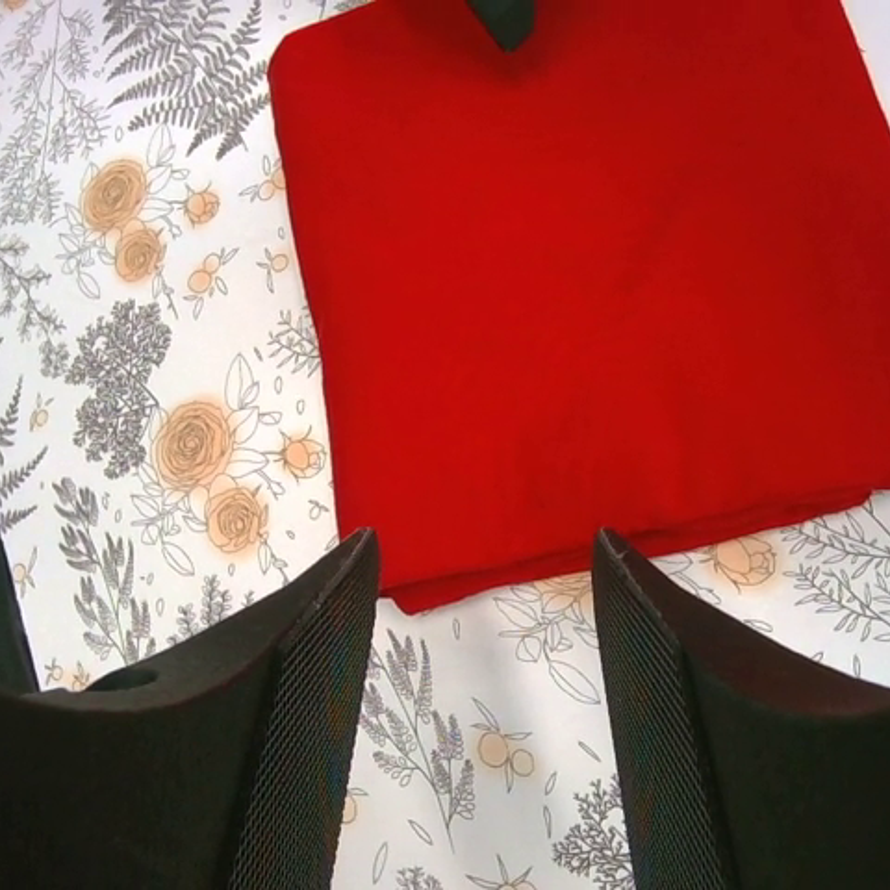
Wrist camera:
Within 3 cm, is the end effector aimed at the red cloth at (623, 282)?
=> no
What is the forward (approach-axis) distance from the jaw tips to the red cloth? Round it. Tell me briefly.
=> The red cloth: 12 cm.
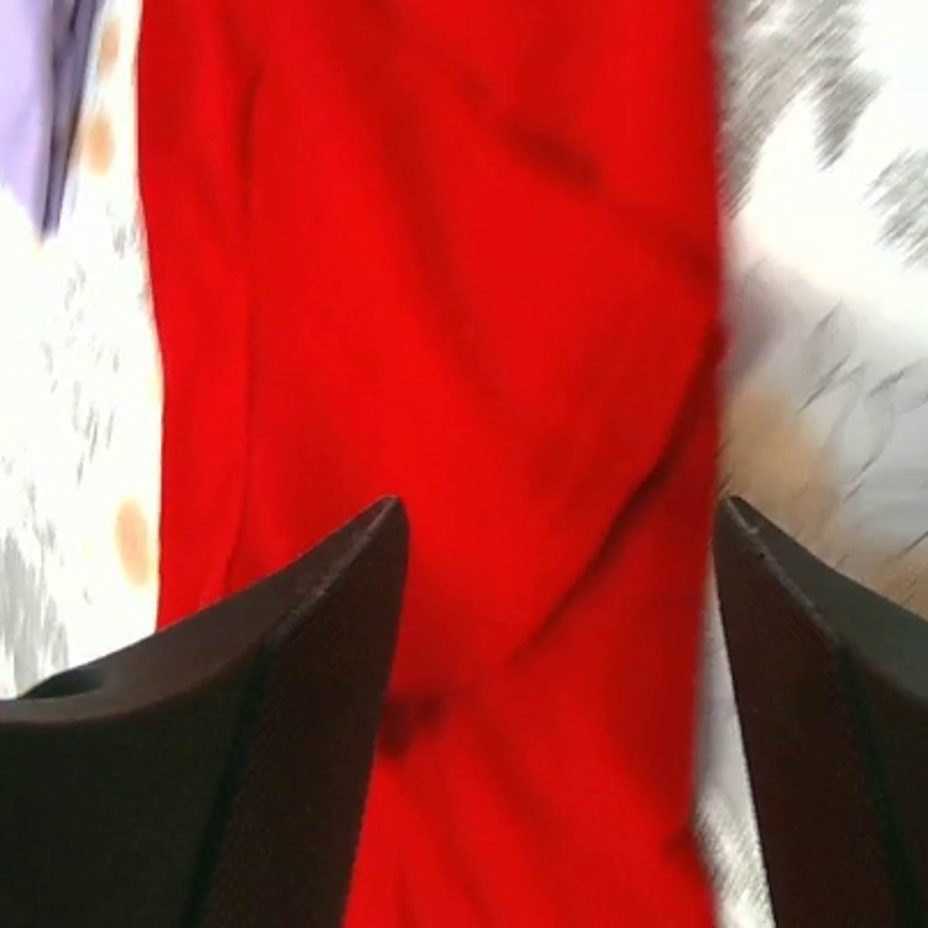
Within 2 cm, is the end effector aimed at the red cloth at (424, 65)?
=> no
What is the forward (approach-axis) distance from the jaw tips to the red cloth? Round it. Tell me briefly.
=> The red cloth: 11 cm.
